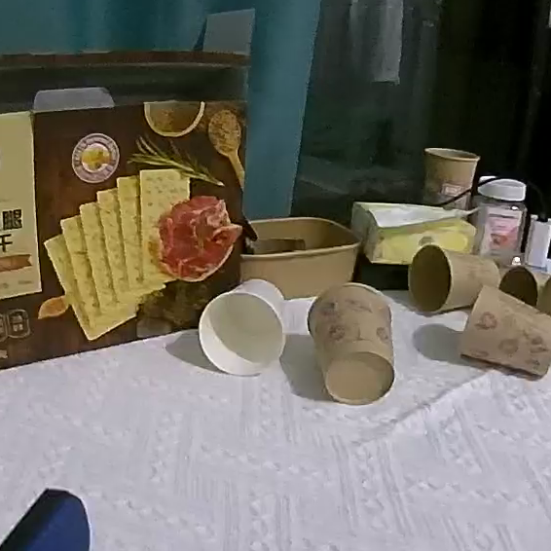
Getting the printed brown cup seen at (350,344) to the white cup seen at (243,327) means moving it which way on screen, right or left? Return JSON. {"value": "left"}
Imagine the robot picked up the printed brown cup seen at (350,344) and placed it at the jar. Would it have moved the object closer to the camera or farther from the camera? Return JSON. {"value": "farther"}
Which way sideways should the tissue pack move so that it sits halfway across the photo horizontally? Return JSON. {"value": "left"}
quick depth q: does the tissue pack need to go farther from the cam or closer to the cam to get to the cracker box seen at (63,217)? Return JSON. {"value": "closer"}
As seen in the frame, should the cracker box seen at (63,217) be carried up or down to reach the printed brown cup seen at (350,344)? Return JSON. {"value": "down"}
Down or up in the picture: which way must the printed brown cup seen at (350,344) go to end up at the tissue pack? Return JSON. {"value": "up"}
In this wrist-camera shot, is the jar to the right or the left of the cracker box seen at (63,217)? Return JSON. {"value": "right"}
